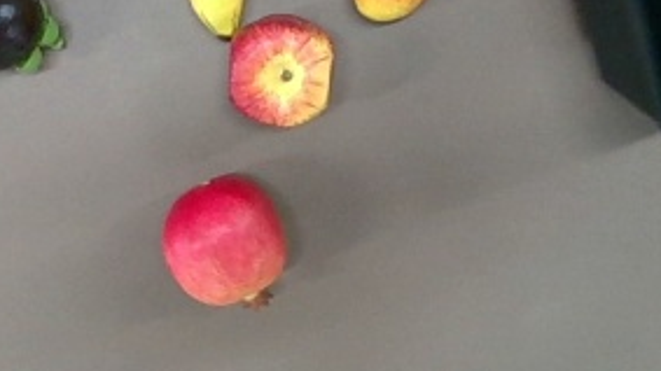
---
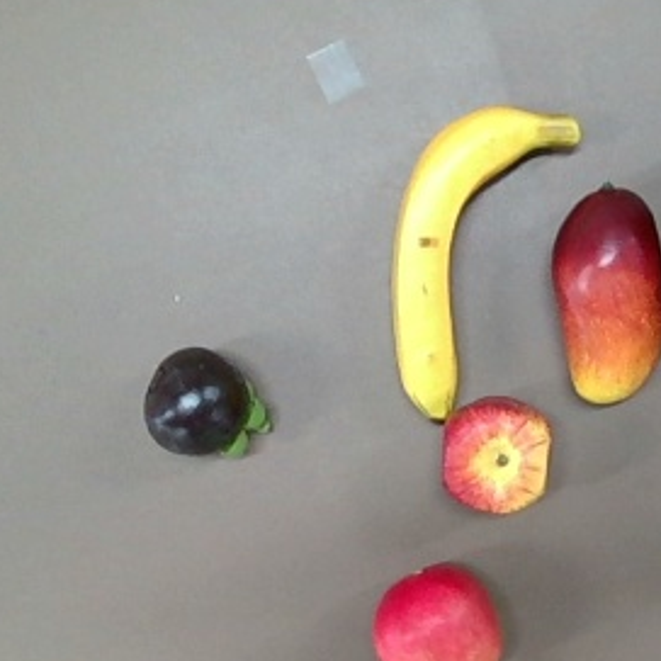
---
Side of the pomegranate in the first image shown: left.
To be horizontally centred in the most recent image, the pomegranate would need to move left.
